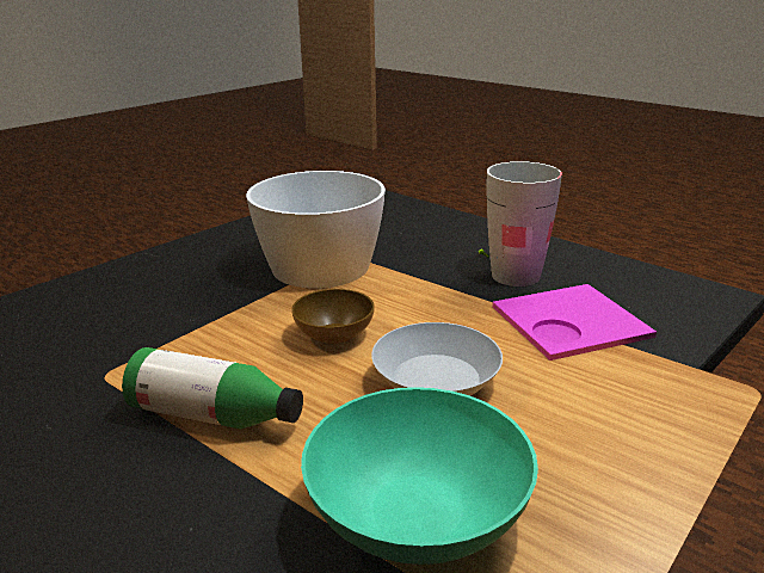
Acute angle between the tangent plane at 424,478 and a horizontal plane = 3°
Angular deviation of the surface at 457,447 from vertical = 46°
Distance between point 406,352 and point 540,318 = 17.6 cm
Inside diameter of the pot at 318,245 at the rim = 17.4 cm
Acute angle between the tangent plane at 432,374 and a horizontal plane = 0°
